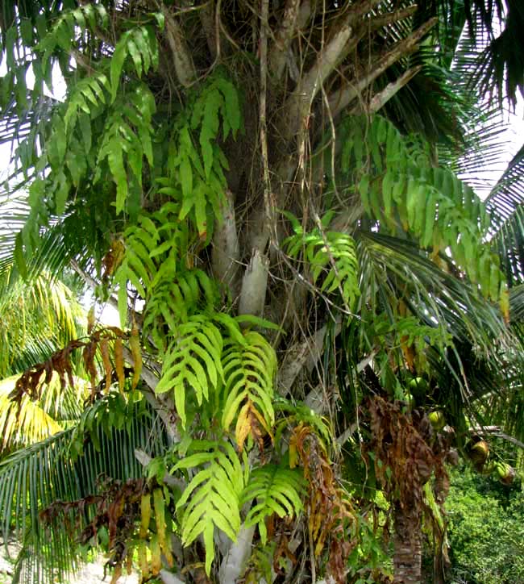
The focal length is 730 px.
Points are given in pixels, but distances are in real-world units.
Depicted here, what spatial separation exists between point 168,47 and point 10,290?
3.89m

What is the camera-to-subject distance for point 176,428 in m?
2.75

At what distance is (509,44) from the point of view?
4008 millimetres

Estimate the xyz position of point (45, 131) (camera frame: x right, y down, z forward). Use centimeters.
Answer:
(-87, -64, 293)

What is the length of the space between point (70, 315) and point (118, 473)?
407 cm

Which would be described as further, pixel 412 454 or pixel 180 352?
pixel 412 454

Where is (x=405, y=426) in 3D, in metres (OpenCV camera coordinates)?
(0.59, 0.55, 3.02)

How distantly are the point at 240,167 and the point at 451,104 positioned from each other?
172 centimetres

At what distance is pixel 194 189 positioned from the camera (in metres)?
2.57

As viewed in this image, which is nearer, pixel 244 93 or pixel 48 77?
pixel 48 77

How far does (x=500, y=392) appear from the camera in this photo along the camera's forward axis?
5387 millimetres

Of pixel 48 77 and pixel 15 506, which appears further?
pixel 15 506

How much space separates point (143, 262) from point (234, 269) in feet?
1.56

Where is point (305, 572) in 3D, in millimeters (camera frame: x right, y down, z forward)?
(180, 1150, 3006)

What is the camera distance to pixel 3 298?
6707 mm

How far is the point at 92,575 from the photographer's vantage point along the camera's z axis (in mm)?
11062

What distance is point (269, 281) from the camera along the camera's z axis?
3059 mm

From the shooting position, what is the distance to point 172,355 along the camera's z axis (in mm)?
2383

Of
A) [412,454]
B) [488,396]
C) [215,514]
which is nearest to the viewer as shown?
[215,514]

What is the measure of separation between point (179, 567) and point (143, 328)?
1.02 m

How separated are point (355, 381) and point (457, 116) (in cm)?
209

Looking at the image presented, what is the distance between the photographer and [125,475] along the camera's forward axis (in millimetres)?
4258

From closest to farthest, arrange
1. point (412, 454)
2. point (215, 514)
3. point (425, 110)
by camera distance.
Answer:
point (215, 514) < point (412, 454) < point (425, 110)
